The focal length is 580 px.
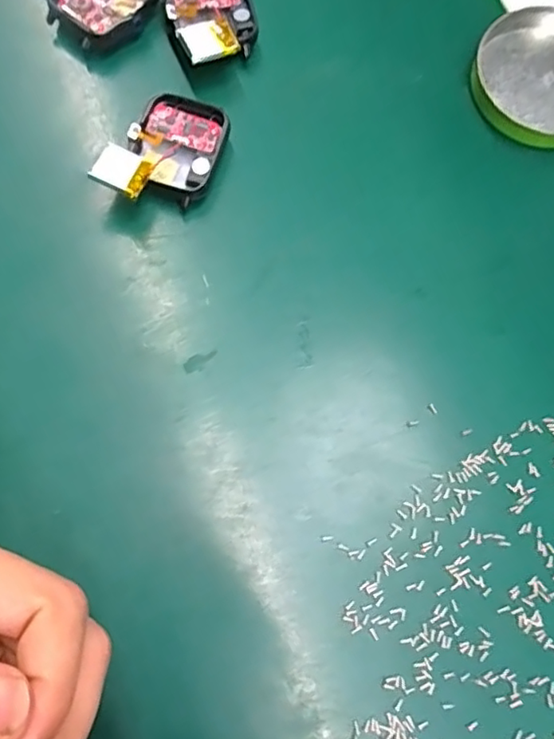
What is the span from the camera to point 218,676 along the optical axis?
19.5 cm

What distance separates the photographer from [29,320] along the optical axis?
0.234 metres

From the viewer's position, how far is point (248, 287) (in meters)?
0.247

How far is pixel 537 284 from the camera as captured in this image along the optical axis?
26.1cm

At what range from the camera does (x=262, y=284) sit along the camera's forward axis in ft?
0.816

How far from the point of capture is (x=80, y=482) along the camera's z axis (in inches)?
8.38

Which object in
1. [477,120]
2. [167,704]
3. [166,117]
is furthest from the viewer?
[477,120]

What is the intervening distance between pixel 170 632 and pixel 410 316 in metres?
0.158

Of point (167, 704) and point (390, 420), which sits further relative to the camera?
point (390, 420)

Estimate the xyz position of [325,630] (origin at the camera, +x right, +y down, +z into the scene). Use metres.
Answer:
(0.018, 0.096, 0.204)

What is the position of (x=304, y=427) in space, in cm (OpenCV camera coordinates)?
(1.0, 2.3, 22.9)

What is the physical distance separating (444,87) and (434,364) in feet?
0.453

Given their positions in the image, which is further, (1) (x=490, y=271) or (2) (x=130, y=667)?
(1) (x=490, y=271)

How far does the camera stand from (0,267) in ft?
0.790

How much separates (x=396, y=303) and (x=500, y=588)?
119 mm

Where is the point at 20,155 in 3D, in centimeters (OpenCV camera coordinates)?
(-11.4, -9.4, 25.9)

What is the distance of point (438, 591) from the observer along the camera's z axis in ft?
0.696

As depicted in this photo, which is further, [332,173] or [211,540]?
[332,173]

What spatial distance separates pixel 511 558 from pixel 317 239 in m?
0.151

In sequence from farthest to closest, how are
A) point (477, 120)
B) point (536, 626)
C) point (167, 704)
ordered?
1. point (477, 120)
2. point (536, 626)
3. point (167, 704)

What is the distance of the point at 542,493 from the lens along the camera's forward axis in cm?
22.9

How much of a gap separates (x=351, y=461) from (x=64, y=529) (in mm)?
113

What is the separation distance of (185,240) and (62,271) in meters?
0.054
